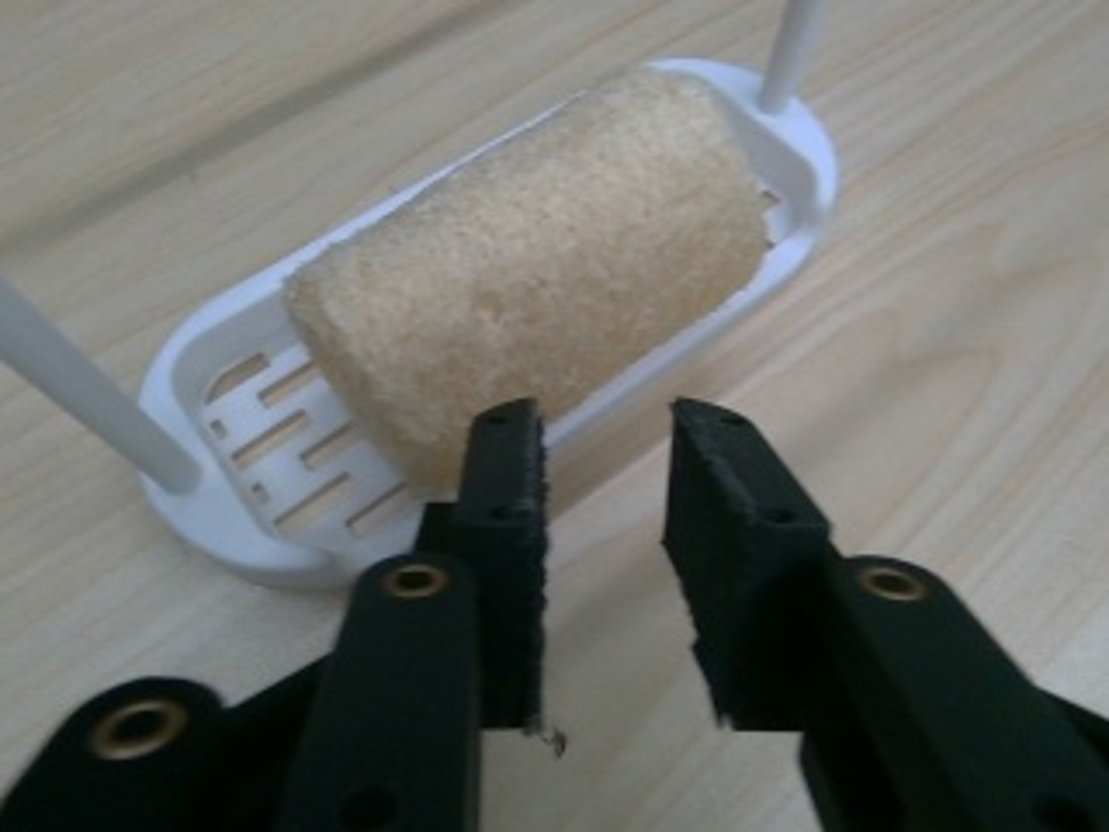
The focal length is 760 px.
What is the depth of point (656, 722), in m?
0.14
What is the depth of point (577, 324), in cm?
13.5
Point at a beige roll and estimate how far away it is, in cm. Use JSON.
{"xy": [570, 251], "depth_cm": 13.1}
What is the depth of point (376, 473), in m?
0.15
